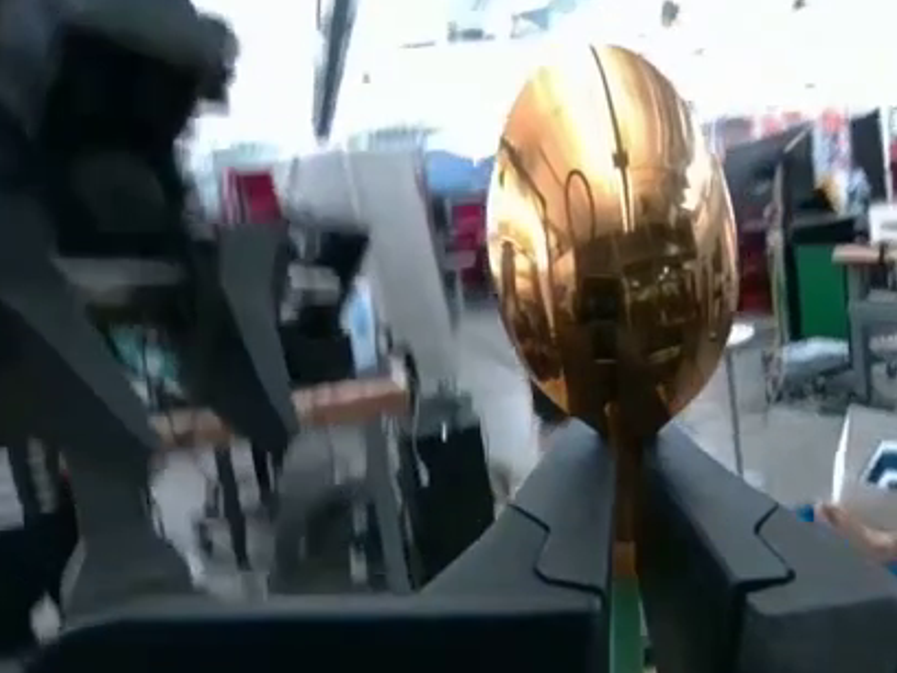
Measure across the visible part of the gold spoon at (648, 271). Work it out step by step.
Physical size ≈ 3.3 cm
Edge pixels: (514, 339), (734, 229)
Size in pixels = √((734 − 514)² + (339 − 229)²) = 246 px
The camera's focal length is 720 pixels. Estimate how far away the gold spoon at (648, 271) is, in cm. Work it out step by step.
Distance from the camera = focal length × physical size ÷ size in pixels = 720 × 3.3 ÷ 246 = 9.7 cm
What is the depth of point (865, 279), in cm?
366.8
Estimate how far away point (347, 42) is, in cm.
408.1
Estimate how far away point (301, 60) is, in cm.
414.4
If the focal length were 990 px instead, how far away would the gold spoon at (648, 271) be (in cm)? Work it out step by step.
Distance from the camera = focal length × physical size ÷ size in pixels = 990 × 3.3 ÷ 246 = 13.3 cm
